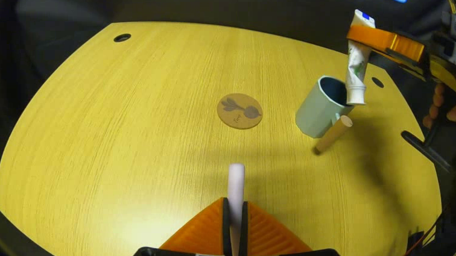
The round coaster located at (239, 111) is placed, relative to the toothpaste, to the left in this shot.
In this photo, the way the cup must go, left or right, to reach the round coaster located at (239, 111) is left.
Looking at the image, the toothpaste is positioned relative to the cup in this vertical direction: up.
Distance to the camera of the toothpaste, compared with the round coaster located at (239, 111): closer.
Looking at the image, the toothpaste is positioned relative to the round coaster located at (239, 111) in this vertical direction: up.
